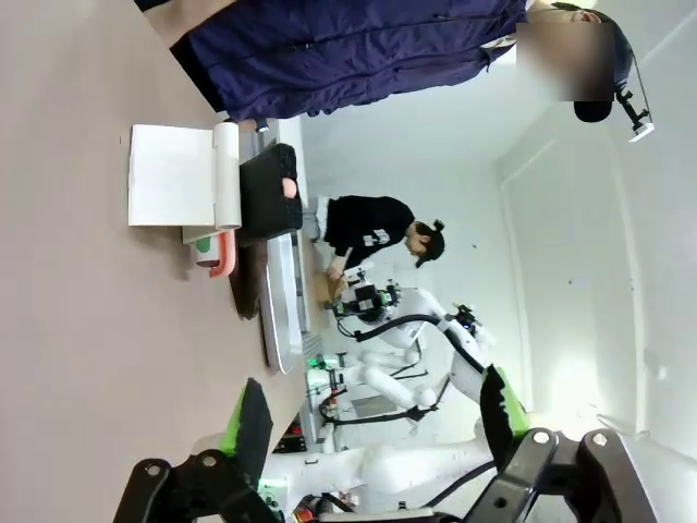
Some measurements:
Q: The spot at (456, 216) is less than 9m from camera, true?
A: Yes.
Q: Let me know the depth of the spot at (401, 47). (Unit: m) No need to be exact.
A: About 0.6m.
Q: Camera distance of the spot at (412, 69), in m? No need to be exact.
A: It's roughly 0.7m from the lens.
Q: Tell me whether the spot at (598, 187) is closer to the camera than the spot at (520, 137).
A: Yes.
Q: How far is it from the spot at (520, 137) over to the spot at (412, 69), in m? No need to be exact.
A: approx 3.3m
